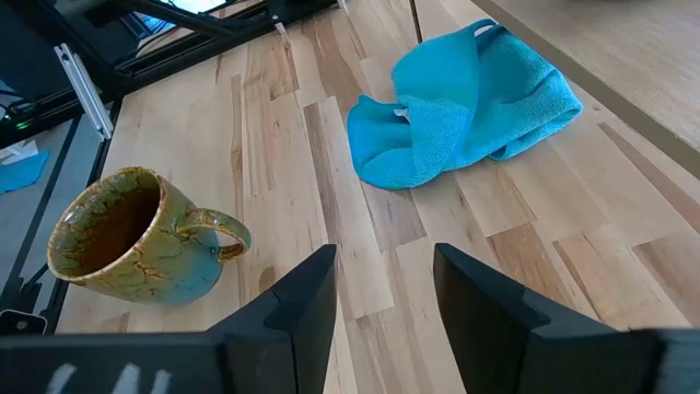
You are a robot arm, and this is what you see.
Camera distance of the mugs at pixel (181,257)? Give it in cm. 28.4
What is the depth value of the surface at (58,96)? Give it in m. 0.655
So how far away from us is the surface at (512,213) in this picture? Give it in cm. 29.9
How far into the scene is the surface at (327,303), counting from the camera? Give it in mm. 86
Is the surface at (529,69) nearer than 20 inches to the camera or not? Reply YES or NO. YES.
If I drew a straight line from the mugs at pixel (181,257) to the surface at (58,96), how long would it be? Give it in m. 0.604
